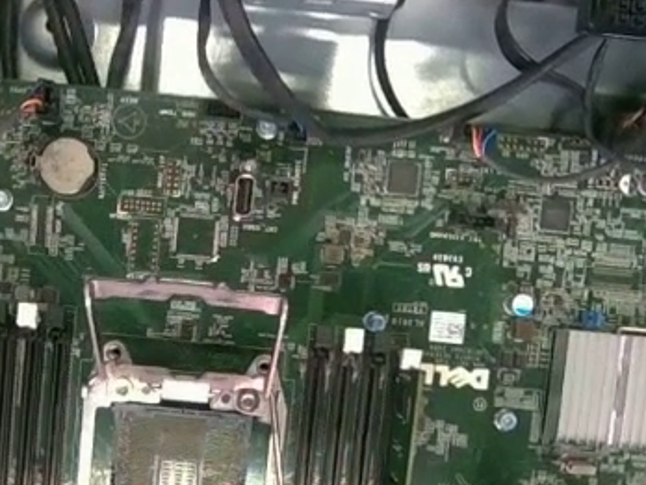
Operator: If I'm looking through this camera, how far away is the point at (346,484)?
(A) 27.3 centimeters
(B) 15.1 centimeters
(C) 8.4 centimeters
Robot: (A)
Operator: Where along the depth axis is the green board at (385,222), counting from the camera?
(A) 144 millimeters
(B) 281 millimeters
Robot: (B)
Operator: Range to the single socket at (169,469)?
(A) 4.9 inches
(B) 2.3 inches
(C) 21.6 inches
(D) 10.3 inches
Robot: (D)
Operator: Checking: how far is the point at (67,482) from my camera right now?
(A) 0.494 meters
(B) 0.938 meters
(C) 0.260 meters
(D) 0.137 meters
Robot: (C)
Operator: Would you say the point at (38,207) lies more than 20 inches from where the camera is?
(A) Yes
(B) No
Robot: (B)
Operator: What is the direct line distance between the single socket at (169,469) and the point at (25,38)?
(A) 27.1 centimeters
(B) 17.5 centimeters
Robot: (B)
